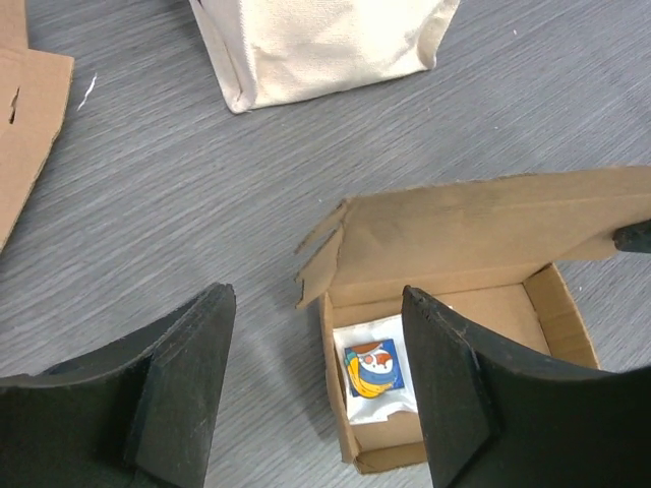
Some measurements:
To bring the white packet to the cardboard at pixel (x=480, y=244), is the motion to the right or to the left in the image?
Right

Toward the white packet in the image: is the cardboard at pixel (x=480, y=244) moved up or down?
Down

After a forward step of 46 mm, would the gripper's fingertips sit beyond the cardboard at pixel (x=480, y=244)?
Yes

